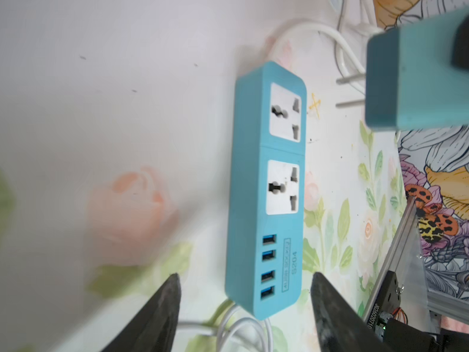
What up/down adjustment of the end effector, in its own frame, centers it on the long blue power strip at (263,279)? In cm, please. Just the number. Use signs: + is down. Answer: 3.0
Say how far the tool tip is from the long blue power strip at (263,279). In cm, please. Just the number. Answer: 4.1
